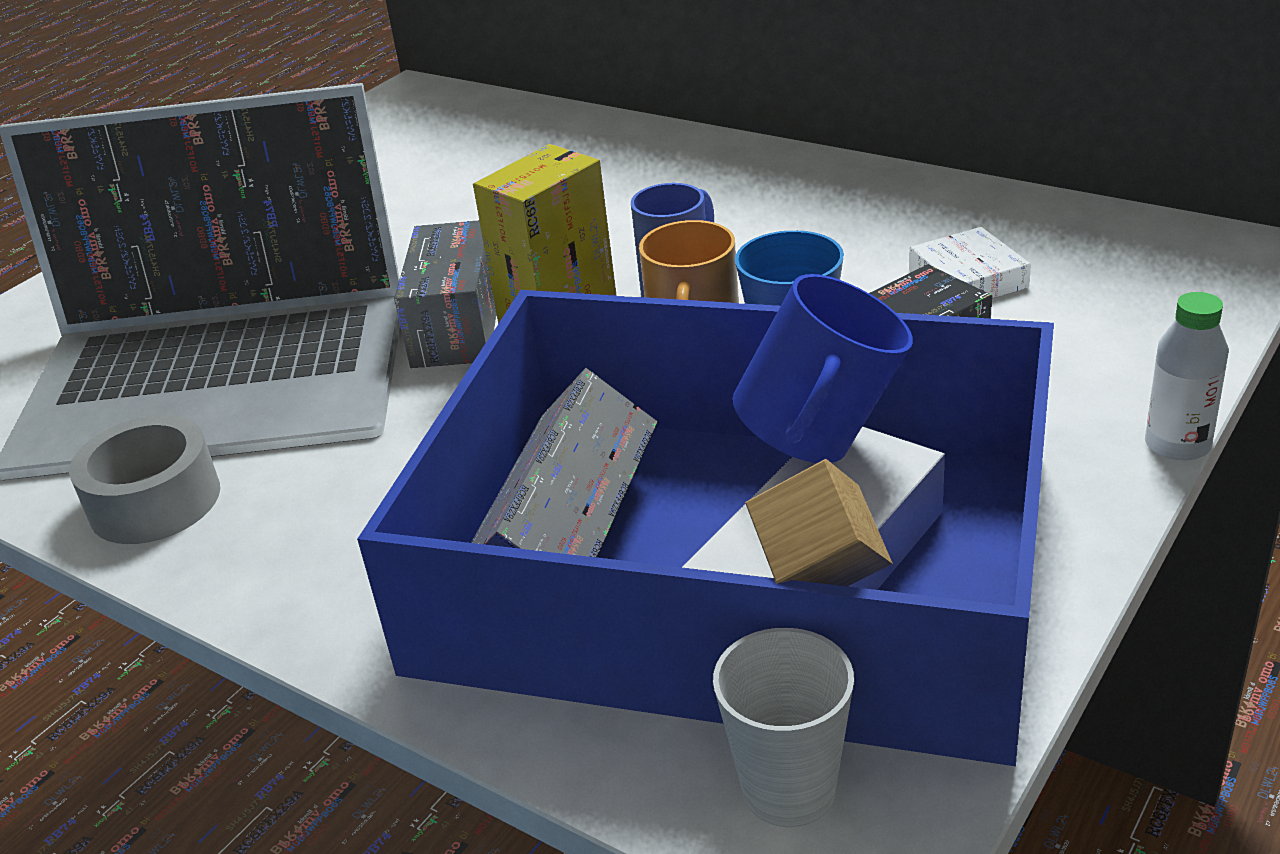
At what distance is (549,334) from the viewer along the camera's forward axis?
43.26 inches

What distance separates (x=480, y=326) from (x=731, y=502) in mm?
305

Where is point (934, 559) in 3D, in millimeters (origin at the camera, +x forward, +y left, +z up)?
(968, -204, -92)

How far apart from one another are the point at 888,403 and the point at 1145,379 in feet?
0.752

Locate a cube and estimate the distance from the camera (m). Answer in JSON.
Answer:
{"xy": [818, 529], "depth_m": 0.789}

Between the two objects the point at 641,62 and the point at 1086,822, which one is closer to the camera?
the point at 641,62

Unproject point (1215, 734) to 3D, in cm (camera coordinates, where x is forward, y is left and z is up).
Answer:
(166.2, -68.3, -36.5)

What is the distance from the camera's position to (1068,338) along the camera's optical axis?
1.177 m

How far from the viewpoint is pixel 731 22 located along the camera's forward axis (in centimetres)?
150.6

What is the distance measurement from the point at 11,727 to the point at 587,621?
1.516 meters

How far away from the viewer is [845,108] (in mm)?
1484

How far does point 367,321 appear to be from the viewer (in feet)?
4.229

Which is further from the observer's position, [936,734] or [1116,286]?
[1116,286]

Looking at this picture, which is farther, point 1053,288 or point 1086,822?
point 1086,822

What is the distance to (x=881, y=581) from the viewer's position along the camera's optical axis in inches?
37.39

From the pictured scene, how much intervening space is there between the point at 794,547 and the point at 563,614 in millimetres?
153

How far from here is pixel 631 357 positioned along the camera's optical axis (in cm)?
109.0

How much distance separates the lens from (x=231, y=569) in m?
1.038
